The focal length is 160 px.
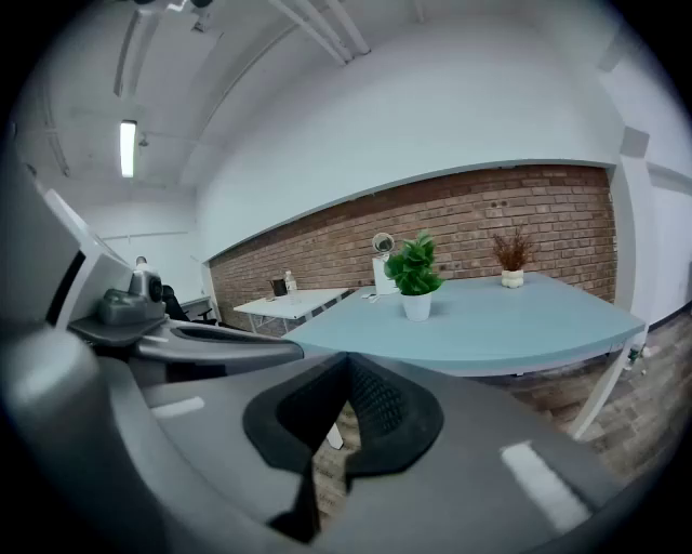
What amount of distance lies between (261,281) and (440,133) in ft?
7.17

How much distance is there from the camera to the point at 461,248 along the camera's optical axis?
0.88 meters

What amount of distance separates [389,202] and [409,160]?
0.980 ft

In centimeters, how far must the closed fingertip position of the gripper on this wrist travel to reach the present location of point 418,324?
45.8

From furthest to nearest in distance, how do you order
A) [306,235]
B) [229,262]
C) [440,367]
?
[229,262]
[306,235]
[440,367]

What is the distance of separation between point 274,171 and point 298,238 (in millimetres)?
687

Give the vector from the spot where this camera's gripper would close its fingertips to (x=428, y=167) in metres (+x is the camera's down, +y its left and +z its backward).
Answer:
(-0.661, -0.467, -0.669)

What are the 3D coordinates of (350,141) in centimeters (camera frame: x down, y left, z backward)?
(-91.6, -2.2, -94.3)

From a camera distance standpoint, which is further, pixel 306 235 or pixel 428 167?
pixel 306 235

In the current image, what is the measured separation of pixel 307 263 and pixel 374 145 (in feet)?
3.51

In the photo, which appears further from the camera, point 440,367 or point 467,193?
point 467,193

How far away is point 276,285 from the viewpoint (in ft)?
4.58

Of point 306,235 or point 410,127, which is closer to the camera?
point 410,127

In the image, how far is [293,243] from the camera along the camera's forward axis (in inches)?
58.96

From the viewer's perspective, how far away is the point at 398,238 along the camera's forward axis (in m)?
1.05

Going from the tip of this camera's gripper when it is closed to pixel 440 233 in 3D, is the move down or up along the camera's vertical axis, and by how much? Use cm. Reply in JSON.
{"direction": "up", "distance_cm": 30.8}

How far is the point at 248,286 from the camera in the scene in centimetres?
205.3

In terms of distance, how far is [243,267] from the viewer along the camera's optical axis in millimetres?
2034

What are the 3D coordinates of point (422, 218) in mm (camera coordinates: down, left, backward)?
(-358, -475, -958)

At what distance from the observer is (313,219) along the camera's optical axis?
1344 mm

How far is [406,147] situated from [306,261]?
1167 millimetres

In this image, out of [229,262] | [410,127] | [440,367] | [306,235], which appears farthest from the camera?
[229,262]

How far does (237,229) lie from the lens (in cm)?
173.8

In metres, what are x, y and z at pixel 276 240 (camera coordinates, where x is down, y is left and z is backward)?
(-0.349, 0.747, -1.612)

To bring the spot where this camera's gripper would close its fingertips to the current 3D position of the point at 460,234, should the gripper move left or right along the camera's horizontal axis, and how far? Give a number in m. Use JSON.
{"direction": "right", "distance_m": 0.692}

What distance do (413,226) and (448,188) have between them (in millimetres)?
327

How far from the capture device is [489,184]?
0.72 metres
